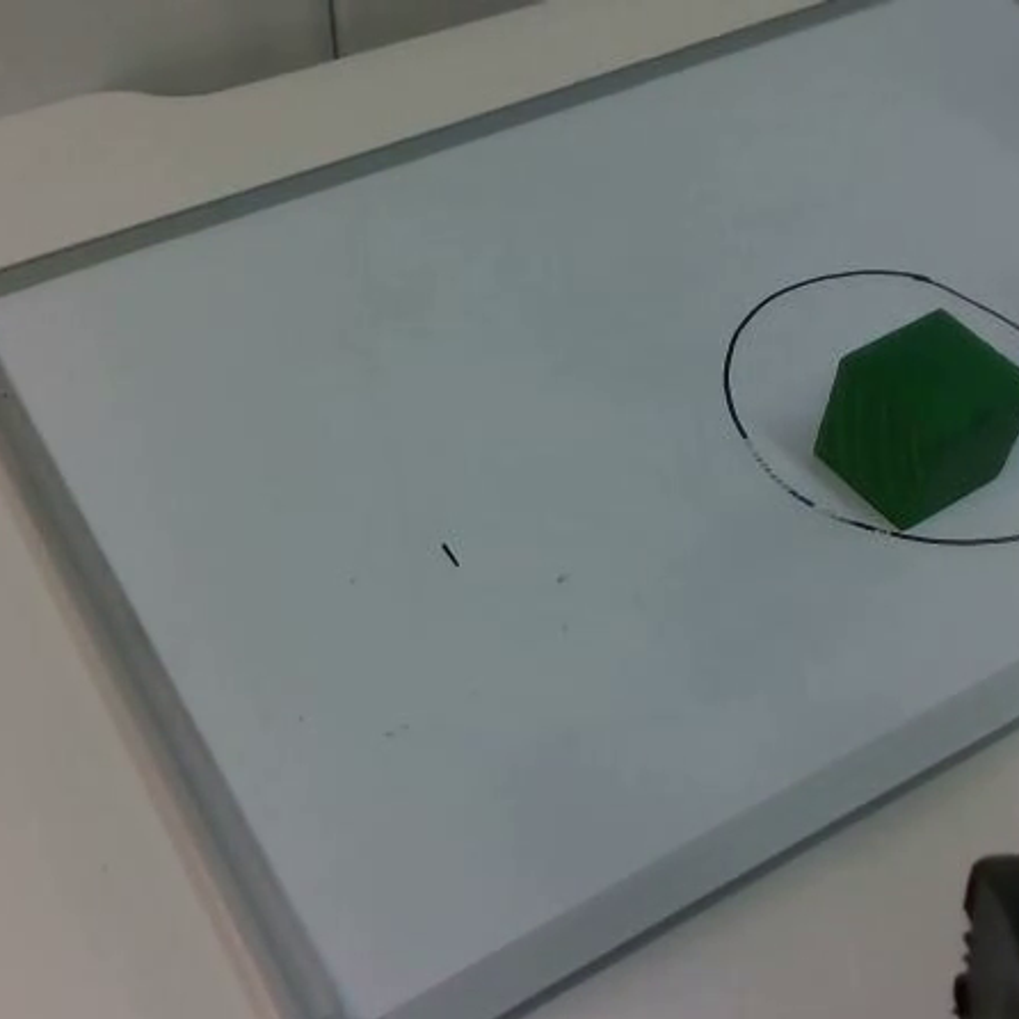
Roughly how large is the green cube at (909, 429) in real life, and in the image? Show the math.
Actual size: about 6.9 cm
Edge pixels: (859, 496), (980, 338)
Size in pixels = sqrt((980 - 859)^2 + (496 - 338)^2) = 199 px
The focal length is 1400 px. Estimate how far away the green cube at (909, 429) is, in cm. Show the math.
Depth = focal length * actual size / size in pixels = 1400 * 6.9 / 199 = 48.5 cm
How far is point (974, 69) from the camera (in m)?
0.718
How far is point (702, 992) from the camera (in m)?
0.400
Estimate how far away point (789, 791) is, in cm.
44.1
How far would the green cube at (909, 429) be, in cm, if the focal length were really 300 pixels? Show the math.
Depth = focal length * actual size / size in pixels = 300 * 6.9 / 199 = 10.4 cm
